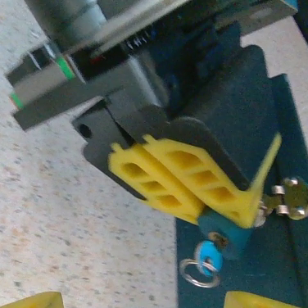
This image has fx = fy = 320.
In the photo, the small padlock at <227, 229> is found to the right of the gripper.
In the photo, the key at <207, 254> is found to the right of the gripper.
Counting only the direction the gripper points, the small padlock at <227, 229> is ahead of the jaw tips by 1.7 inches.
